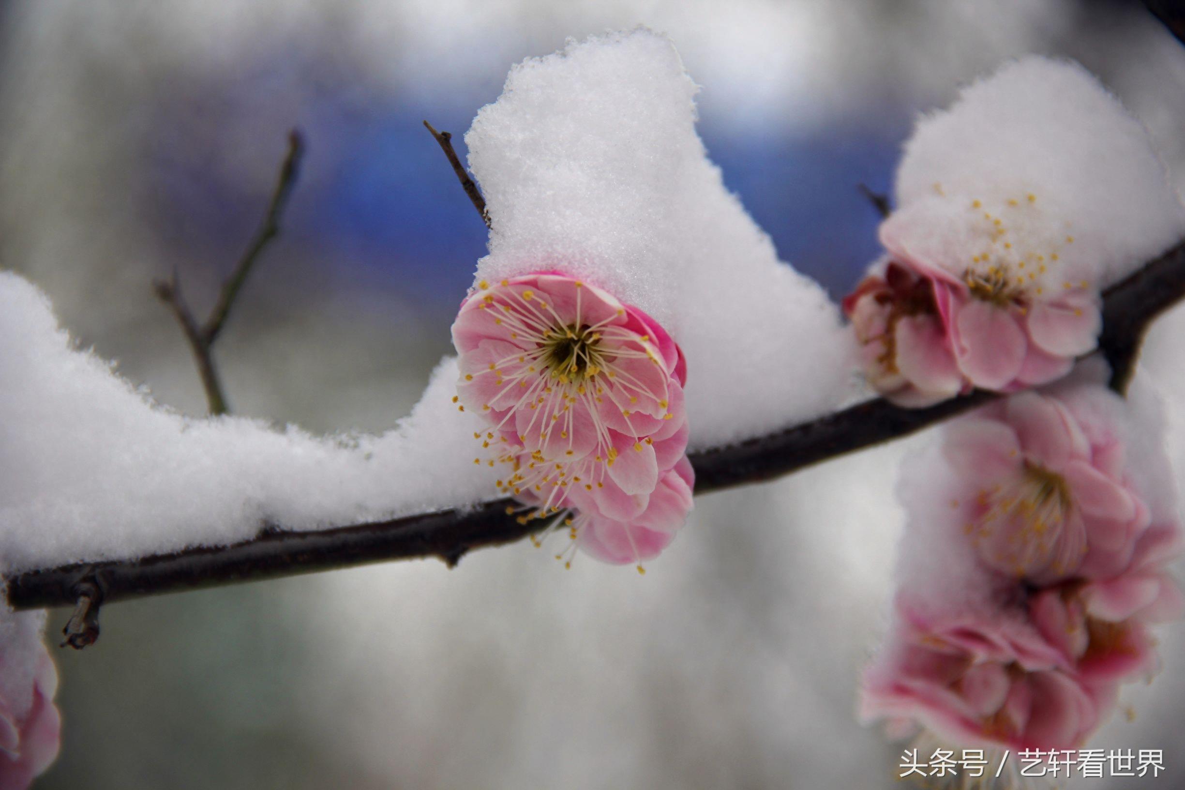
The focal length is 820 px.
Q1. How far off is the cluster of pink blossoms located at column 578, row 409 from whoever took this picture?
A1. Estimated at 6.8 cm.

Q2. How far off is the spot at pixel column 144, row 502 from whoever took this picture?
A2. Estimated at 7.5 cm.

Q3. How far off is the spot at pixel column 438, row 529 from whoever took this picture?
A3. Estimated at 7.4 cm.

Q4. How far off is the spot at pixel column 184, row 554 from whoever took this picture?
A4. Estimated at 7.4 cm.

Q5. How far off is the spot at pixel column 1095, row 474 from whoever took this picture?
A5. Estimated at 7.9 cm.

